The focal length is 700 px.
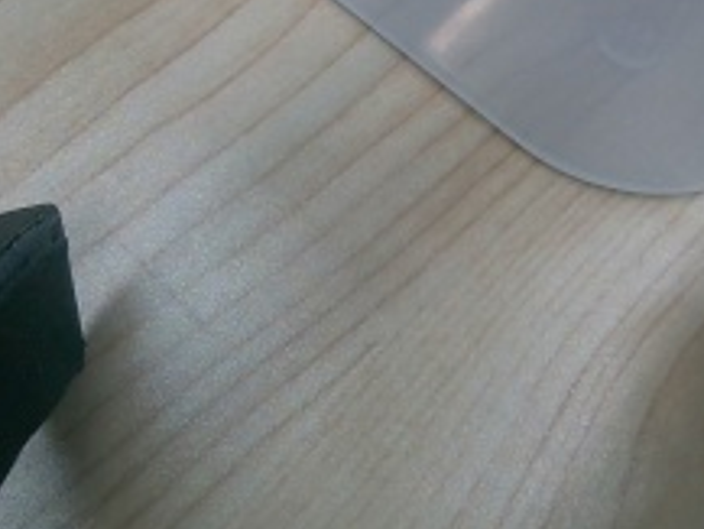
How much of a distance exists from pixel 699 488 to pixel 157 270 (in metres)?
0.078

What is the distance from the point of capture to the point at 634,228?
102mm

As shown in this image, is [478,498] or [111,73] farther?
[111,73]

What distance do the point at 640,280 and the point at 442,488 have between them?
41 millimetres

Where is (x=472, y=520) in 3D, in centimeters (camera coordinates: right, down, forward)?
(1.5, 3.2, 8.8)

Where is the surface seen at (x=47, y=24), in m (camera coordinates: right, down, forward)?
(-0.050, -0.039, 0.114)

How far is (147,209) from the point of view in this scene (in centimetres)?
10.3

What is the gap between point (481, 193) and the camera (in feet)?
0.341

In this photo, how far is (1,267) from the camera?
71 millimetres

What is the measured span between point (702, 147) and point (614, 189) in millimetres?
16

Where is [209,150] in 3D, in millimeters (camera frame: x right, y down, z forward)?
(-22, -17, 106)

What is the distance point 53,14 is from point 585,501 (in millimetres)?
109

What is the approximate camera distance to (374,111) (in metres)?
0.109

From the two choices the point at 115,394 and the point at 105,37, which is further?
the point at 105,37

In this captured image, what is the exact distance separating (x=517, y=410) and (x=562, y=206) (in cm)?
3.1

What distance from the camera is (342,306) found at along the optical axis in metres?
0.098

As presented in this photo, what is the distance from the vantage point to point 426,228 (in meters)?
0.102

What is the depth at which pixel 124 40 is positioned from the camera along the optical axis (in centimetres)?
11.4

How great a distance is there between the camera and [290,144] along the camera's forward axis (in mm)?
107

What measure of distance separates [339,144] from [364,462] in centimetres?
4.7
